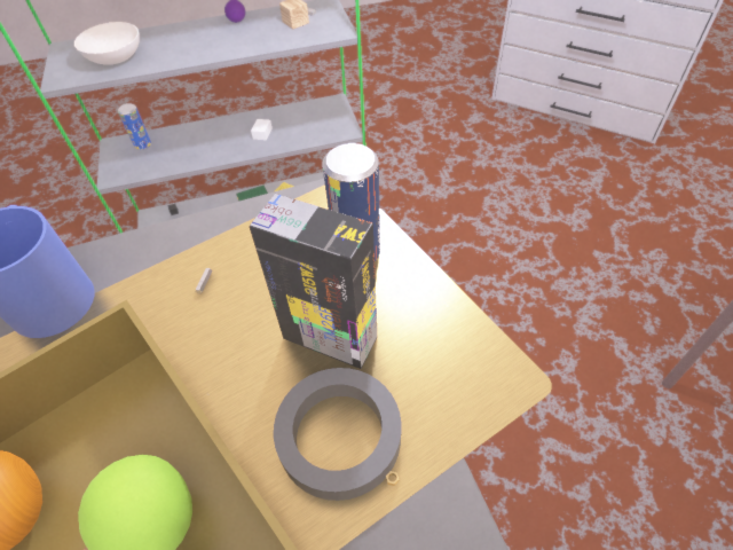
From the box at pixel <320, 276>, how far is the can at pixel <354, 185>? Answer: 113 millimetres
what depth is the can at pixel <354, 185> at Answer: 485 millimetres
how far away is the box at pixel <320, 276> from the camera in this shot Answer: 414 millimetres
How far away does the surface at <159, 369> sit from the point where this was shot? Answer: 513 millimetres
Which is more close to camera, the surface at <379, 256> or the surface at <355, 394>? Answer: the surface at <355, 394>
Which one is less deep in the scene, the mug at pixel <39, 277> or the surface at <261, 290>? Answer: the mug at pixel <39, 277>
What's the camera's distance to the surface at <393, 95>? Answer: 2356 millimetres
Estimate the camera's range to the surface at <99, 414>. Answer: 486 millimetres
